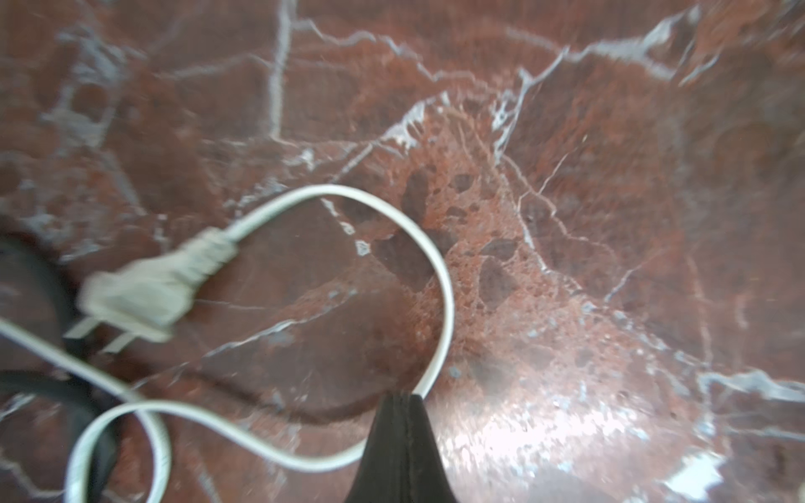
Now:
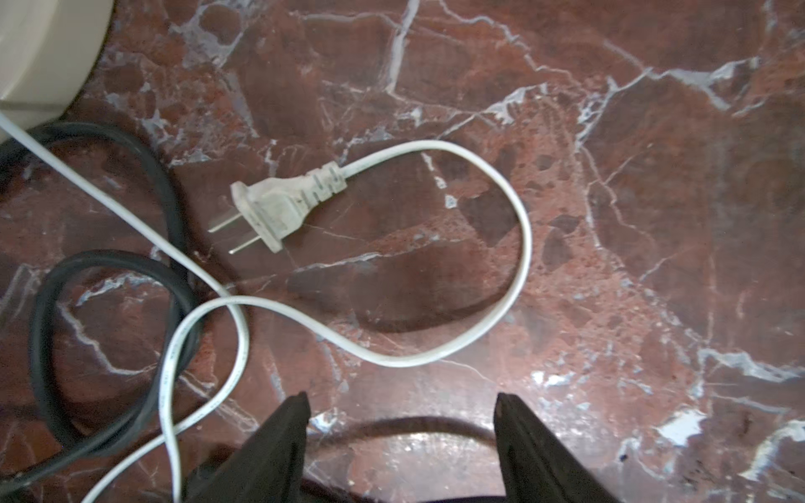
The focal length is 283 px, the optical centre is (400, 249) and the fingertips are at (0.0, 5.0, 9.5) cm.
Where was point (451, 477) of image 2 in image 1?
out of view
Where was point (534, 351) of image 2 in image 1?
[492, 407]
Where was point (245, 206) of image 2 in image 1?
[94, 307]
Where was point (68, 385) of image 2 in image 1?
out of view
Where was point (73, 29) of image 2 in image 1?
out of view
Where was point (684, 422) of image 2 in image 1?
[698, 469]
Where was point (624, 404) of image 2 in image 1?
[616, 457]
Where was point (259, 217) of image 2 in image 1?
[124, 312]
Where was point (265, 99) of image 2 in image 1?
[146, 173]
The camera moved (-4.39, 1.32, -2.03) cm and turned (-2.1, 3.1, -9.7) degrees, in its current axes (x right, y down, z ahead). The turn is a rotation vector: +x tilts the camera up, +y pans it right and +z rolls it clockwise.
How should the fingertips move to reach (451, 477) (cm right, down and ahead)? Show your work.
Same point in image 1: out of view, so can't triangulate
Depth by eye ≈ 14.1 cm
Right of the camera ≈ 2.5 cm
Down from the camera ≈ 10.6 cm
From the fingertips = (right, down, depth) - fingertips = (2.5, 10.6, 14.1) - (0.0, 5.0, 9.5) = (2.5, 5.6, 4.6) cm
Would the fingertips close on that exact spot? no
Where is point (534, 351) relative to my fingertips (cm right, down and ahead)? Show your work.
Same point in image 1: (492, 407)
Lens distortion: small
With the camera's turn undone = (492, 407) rotated by (2.1, -3.1, 9.7) degrees = (448, 403)
Disparity in x = 448 - 534 = -86 px
Pixels from centre = 448 - 400 = 48 px
Depth = (focal length * move right - pixels from centre * move ahead) / disparity = (283 * (-4.39) - 48 * (-2.03)) / (-86) = (-1242.37 - (-97.44)) / (-86) = -1144.93 / (-86) = 13.3 cm
Right of the camera ≈ 6.3 cm
Down from the camera ≈ 4.5 cm
From the fingertips = (right, down, depth) - fingertips = (6.3, 4.5, 13.3) - (0.0, 5.0, 9.5) = (6.3, -0.5, 3.8) cm
Would the fingertips close on that exact spot? no
